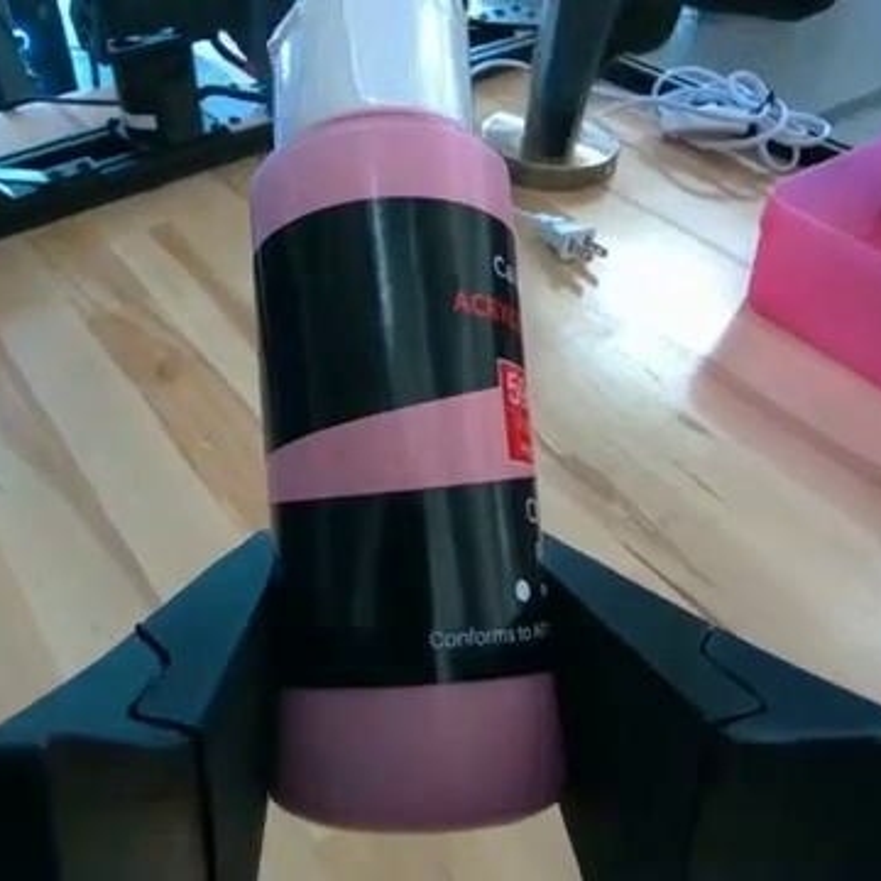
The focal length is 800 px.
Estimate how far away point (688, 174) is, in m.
0.562
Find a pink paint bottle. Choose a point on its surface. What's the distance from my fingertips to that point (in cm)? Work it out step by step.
Where the fingertips would meet: pixel (418, 568), depth ≈ 10.9 cm
Pink paint bottle: pixel (397, 441), depth ≈ 8.1 cm
Forward = object depth − fingertip depth = 8.1 − 10.9 = -2.8 cm
Right of the fingertips ≈ -0.5 cm
Down from the fingertips ≈ -1.8 cm
Distance = √(forward² + right² + down²) = √((-2.8)² + (-0.5)² + (-1.8)²) = 3.4 cm
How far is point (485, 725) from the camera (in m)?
0.079
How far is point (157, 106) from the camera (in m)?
0.538
